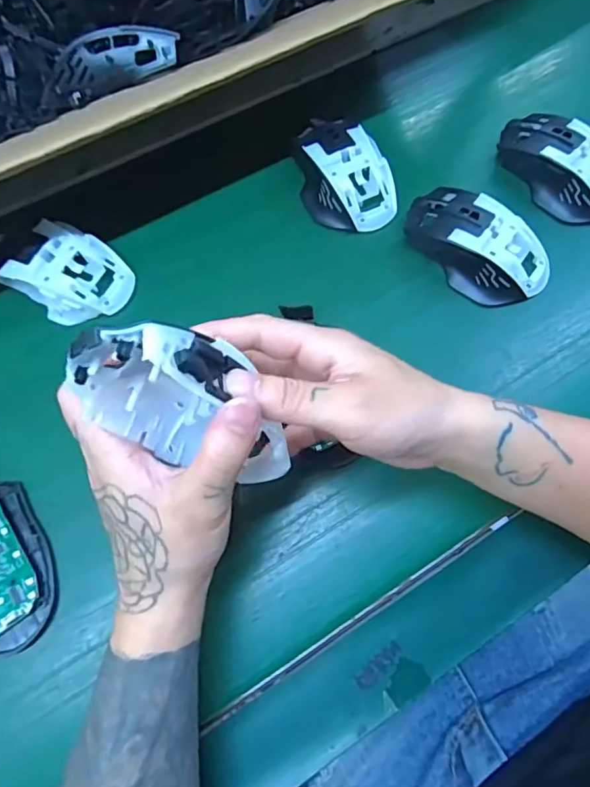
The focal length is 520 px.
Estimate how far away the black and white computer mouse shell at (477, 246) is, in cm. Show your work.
Edges: (428, 193), (530, 298)
True span ≈ 11.1 cm
Span in the image = sqrt((530 - 428)^2 + (298 - 193)^2) = 146 px
Depth = focal length * true span / span in the image = 520 * 11.1 / 146 = 39.5 cm
